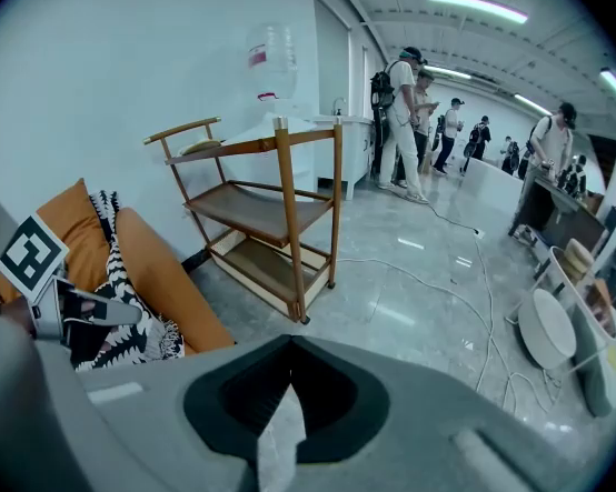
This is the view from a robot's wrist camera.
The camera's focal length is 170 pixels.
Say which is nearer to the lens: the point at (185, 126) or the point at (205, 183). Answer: The point at (185, 126), by the look of it.
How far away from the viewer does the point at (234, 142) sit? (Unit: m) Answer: The depth is 0.406 m.
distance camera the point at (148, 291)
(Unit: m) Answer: Roughly 0.194 m from the viewpoint.
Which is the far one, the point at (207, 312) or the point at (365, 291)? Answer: Farther: the point at (365, 291)
